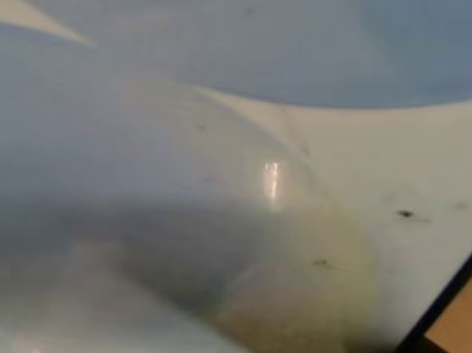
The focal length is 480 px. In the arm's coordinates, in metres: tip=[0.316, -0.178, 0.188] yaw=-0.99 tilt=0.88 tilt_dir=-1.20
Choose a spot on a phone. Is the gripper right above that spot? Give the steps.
Phone: pixel (186, 117)
Spot straight below the gripper: (164, 324)
Error right in the picture ≈ -0.009 m, ignoring height (the point only appears right of the landing spot because of the viewpoint)
Error up in the picture ≈ 0.056 m
Picture right, in the arm's axes = (cos(yaw), sin(yaw)) = (cos(-0.99), sin(-0.99)) = (0.549, -0.836)
Picture up, in the arm's axes = (-sin(yaw), cos(yaw)) = (0.836, 0.549)
Move = error right × picture right + error up × picture up = -0.009 × (0.549, -0.836) + 0.056 × (0.836, 0.549) = (0.042, 0.038) m
New position = tip + move = (0.316, -0.178) + (0.042, 0.038) = (0.358, -0.140) m
Length of the move = √(0.042² + 0.038²) = 0.057 m
Lined up (within 0.02 m)? 0.057 ≥ 0.02, so no
